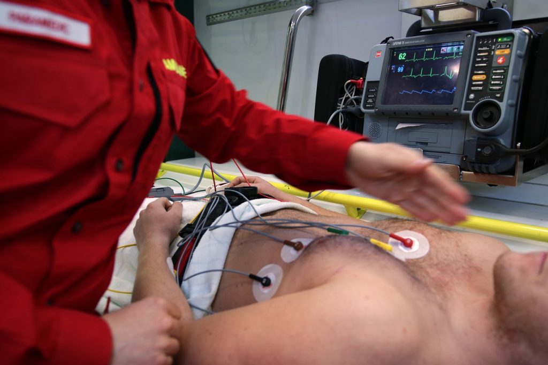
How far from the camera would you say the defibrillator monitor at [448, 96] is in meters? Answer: roughly 1.07 meters
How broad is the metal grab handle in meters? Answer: roughly 0.03 meters
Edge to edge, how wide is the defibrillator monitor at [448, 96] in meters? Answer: roughly 0.35 meters
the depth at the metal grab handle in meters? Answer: roughly 1.47 meters
